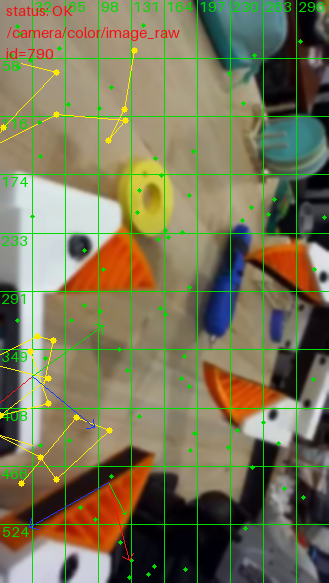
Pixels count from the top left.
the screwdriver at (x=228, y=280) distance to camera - 58.3 centimeters
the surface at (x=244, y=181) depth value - 65.3 centimeters
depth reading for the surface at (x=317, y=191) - 239.2 centimeters
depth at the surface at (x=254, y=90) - 64.2 centimeters
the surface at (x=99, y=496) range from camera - 18.2 centimeters
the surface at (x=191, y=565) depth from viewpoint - 35.8 centimeters
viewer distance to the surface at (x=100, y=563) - 15.7 centimeters
